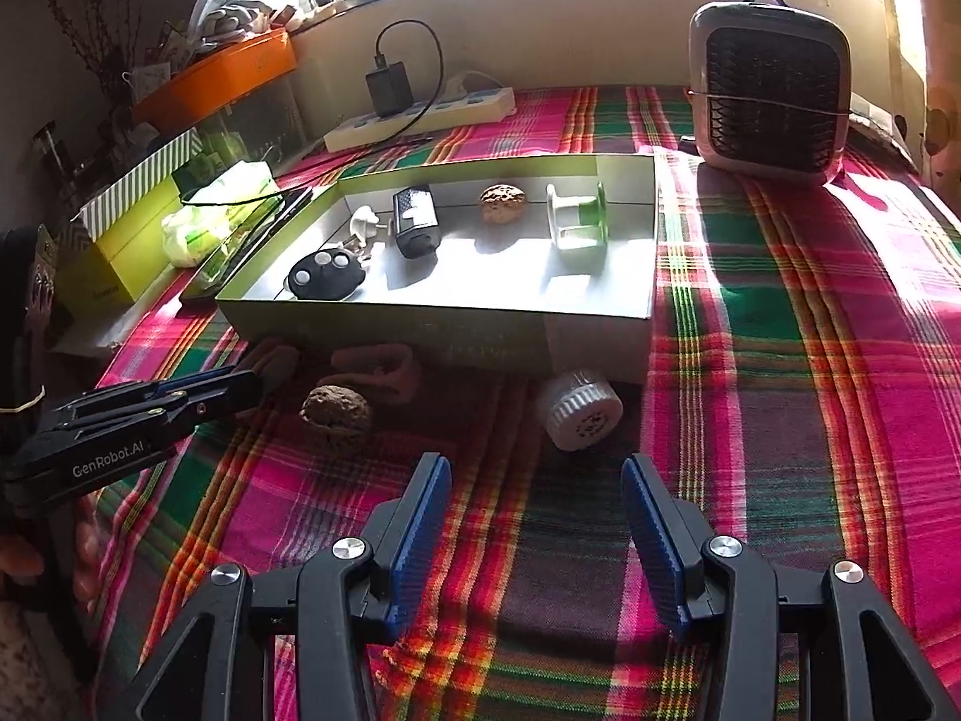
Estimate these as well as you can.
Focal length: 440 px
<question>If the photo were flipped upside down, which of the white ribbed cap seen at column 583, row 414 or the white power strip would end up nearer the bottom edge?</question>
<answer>The white power strip.</answer>
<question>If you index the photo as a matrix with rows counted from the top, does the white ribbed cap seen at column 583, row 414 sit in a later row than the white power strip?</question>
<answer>Yes.</answer>
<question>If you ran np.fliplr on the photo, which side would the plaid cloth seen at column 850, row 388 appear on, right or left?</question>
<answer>Left.</answer>
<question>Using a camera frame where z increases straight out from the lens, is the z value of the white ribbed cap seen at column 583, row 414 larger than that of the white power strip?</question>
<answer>No.</answer>
